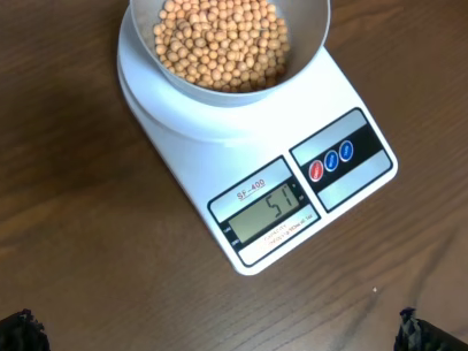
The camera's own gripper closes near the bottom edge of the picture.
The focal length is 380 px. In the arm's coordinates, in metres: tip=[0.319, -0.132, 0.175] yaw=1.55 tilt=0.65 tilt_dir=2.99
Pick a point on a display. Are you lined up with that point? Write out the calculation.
Display: pixel (277, 203)
Spot straight below the gripper: (196, 299)
Offset right in the picture ≈ 0.057 m
Offset up in the picture ≈ 0.069 m
Picture right, in the arm's axes = (cos(yaw), sin(yaw)) = (cos(1.55), sin(1.55)) = (0.021, 1.000)
Picture up, in the arm's axes = (-sin(yaw), cos(yaw)) = (-1.000, 0.021)
Move = offset right * picture right + offset up * picture up = 0.057 * (0.021, 1.000) + 0.069 * (-1.000, 0.021) = (-0.068, 0.058) m
Goal = tip + move = (0.319, -0.132) + (-0.068, 0.058) = (0.251, -0.074) m
Length of the move = sqrt((-0.068)^2 + 0.058^2) = 0.089 m
Lined up (within 0.02 m)? 0.089 >= 0.02, so no
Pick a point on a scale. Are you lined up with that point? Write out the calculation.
Scale: pixel (277, 161)
Spot straight below the gripper: (196, 299)
Offset right in the picture ≈ 0.056 m
Offset up in the picture ≈ 0.099 m
Picture right, in the arm's axes = (cos(yaw), sin(yaw)) = (cos(1.55), sin(1.55)) = (0.021, 1.000)
Picture up, in the arm's axes = (-sin(yaw), cos(yaw)) = (-1.000, 0.021)
Move = offset right * picture right + offset up * picture up = 0.056 * (0.021, 1.000) + 0.099 * (-1.000, 0.021) = (-0.098, 0.058) m
Goal = tip + move = (0.319, -0.132) + (-0.098, 0.058) = (0.221, -0.074) m
Length of the move = sqrt((-0.098)^2 + 0.058^2) = 0.114 m
Lined up (within 0.02 m)? 0.114 >= 0.02, so no
